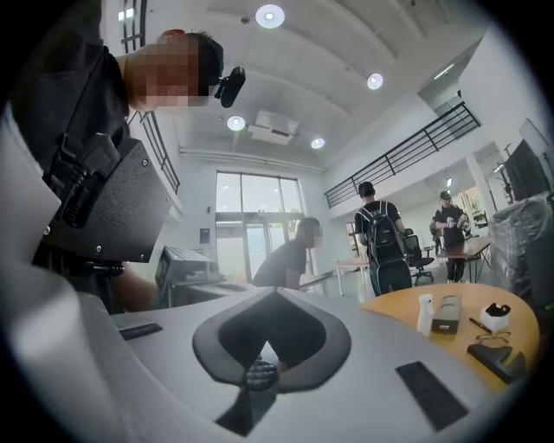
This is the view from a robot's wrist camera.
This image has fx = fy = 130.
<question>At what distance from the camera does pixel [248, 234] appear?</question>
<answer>573.5 cm</answer>
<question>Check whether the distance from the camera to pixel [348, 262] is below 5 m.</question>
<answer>Yes</answer>
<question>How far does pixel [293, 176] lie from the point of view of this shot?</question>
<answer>740.2 cm</answer>
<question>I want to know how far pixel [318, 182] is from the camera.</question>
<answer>786.3 cm</answer>
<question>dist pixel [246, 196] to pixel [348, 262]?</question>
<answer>506.5 cm</answer>
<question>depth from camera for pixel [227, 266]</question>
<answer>496.6 cm</answer>
